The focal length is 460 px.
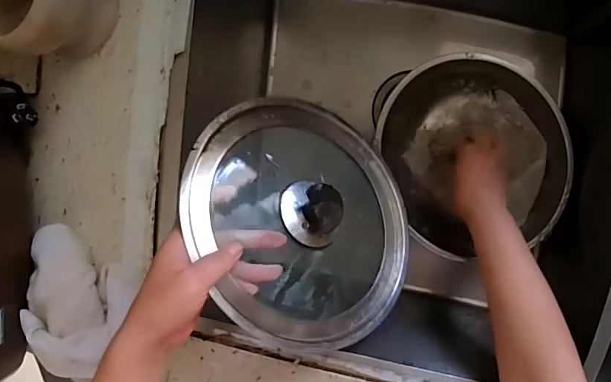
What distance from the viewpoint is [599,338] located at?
338mm

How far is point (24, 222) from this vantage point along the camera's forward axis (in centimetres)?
39.8

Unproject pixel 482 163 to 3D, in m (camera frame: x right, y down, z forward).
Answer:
(0.187, -0.035, 0.455)

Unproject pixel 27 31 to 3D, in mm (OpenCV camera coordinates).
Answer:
(-221, -147, 314)

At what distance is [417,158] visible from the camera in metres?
0.543

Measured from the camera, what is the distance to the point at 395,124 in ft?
1.722

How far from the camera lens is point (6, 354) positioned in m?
0.384

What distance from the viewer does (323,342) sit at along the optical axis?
366 millimetres

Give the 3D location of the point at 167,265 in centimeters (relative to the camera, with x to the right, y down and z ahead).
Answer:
(-10.1, 5.4, 31.7)

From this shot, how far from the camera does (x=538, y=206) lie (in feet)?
1.624

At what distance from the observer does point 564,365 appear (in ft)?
0.943

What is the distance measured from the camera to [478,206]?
16.73 inches
